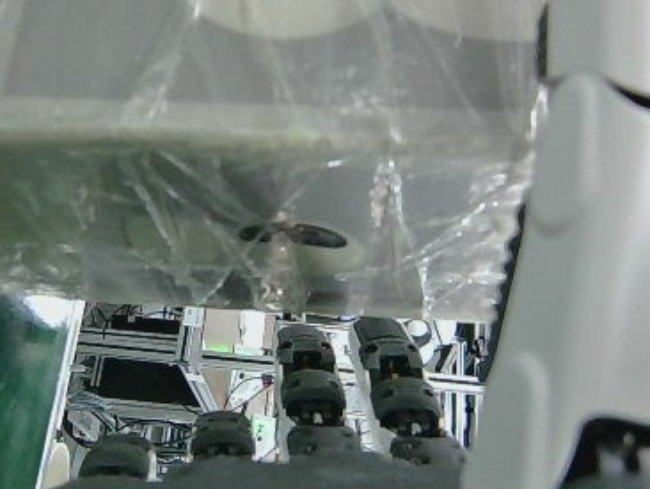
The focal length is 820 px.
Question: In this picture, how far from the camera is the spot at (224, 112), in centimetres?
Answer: 10.8

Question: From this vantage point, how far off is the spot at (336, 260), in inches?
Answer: 5.8

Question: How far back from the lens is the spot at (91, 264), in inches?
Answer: 6.2

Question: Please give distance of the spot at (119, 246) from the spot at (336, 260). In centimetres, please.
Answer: 4.0

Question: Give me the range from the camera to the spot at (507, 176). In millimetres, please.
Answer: 113

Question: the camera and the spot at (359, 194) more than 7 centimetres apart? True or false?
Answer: True.

